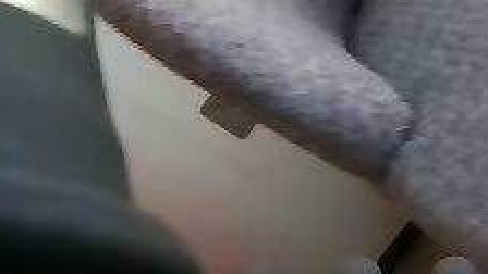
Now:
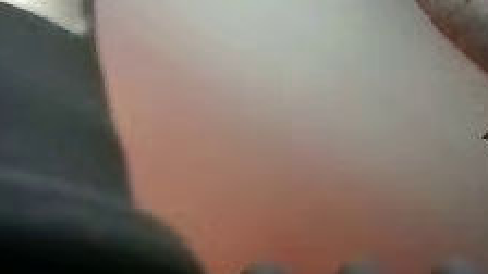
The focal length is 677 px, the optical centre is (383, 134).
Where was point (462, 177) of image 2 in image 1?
[188, 149]
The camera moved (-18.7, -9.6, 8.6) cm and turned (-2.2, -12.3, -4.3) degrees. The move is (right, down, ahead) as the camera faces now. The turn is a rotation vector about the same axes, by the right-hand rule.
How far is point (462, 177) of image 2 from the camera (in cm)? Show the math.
In image 1: (188, 149)
Lens distortion: small
With the camera's turn undone = (188, 149) rotated by (2.2, 12.3, 4.3) degrees = (339, 114)
Shift in x = 339 − 462 = -123 px
Pixels from centre = 339 − 383 = -44 px
Depth = (focal length × move right − pixels from centre × move ahead) ÷ shift = (677 × (-18.7) − (-44) × 8.6) ÷ (-123) = (-12659.9 − (-378.4)) ÷ (-123) = -12281.5 ÷ (-123) = 99.8 cm
